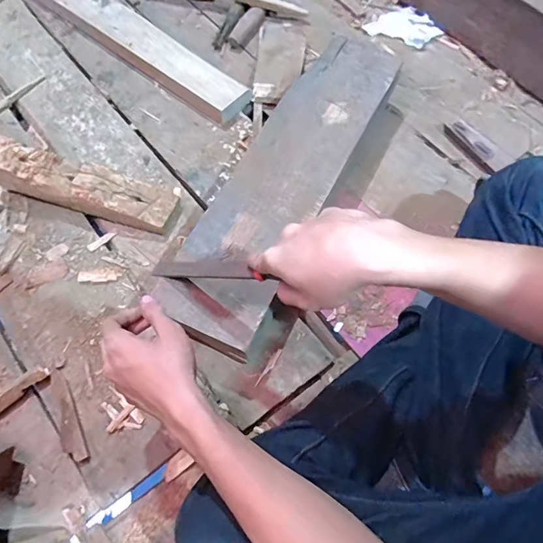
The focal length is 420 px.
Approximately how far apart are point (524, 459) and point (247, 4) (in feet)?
3.250

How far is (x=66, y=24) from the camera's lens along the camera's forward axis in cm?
89.5

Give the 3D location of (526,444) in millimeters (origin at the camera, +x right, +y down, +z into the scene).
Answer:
(345, 235, 566)

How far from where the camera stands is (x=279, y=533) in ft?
1.025

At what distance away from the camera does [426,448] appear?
1.473 feet

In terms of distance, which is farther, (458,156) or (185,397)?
(458,156)

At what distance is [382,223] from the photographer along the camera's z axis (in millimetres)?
307

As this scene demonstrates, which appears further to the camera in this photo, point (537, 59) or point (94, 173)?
point (537, 59)

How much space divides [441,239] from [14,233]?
25.21 inches

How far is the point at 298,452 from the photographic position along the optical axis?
1.335 ft

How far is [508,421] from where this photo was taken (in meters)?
0.581

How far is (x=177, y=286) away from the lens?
54.5 centimetres

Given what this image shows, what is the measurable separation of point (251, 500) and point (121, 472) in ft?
0.917

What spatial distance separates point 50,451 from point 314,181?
20.23 inches

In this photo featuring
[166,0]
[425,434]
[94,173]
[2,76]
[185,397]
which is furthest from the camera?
[166,0]

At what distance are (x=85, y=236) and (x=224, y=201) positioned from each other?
0.832 ft

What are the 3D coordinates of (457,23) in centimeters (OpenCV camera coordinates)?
(38.7, -51.8, 87.2)

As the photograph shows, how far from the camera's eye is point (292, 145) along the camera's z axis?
0.646 m

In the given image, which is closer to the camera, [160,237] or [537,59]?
[160,237]

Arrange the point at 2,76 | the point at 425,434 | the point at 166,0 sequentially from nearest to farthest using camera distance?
the point at 425,434 < the point at 2,76 < the point at 166,0

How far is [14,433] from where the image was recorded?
55.0 centimetres

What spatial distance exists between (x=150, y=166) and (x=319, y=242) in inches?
20.33

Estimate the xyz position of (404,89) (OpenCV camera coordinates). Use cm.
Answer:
(26.5, -36.2, 83.0)
